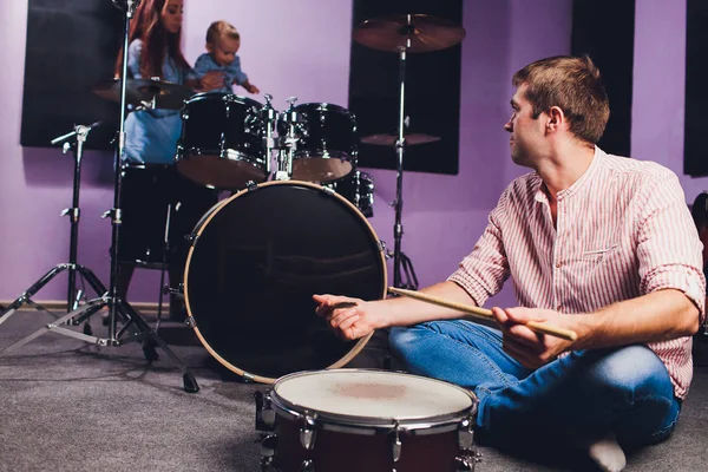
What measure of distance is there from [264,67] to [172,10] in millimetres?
742

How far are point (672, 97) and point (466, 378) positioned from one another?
3196mm

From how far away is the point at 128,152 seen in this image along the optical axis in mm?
3664

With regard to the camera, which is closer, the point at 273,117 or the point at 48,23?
the point at 273,117

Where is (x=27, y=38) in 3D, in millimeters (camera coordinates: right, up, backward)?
(-2249, 1363, -4266)

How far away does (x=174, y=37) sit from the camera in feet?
14.3

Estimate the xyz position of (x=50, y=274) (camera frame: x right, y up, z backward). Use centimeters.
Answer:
(-132, -17, -269)

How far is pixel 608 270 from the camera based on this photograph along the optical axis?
154 centimetres

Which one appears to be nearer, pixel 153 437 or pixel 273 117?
pixel 153 437

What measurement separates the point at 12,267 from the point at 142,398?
286 cm

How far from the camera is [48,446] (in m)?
1.48

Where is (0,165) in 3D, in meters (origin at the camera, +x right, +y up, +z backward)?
(-2.43, 0.48, -4.26)

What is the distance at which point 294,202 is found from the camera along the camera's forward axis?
2209 mm

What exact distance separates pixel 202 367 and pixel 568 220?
161 cm

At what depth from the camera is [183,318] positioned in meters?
4.05

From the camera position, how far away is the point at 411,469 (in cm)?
102

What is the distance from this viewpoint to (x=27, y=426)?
1.64 m

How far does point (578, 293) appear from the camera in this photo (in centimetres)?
159

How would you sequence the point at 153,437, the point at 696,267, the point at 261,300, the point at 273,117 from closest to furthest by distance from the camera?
the point at 696,267, the point at 153,437, the point at 261,300, the point at 273,117

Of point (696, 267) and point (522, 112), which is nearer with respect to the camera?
point (696, 267)

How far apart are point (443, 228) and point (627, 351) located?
3.67 meters

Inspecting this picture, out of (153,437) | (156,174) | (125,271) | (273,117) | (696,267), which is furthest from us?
(125,271)

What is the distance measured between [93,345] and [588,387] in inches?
94.3
